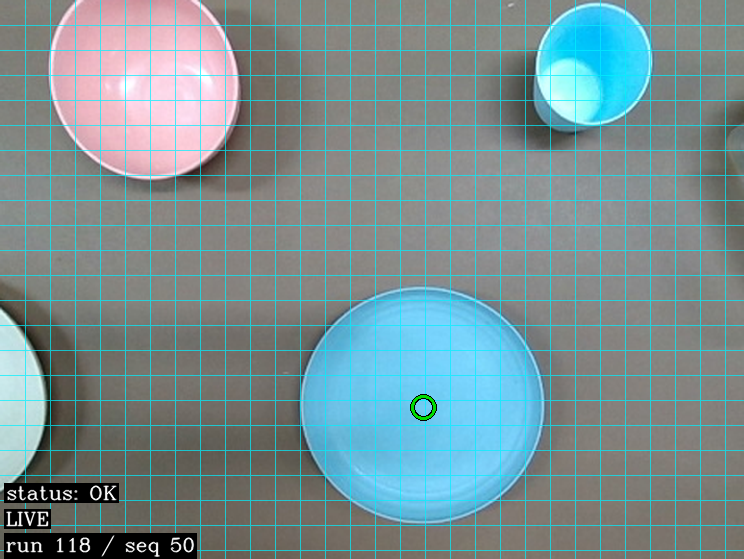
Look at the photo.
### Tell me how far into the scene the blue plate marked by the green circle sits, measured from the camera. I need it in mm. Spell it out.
Five hundred thirty-nine millimetres.

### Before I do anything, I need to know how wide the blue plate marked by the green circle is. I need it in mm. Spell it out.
Two hundred five millimetres.

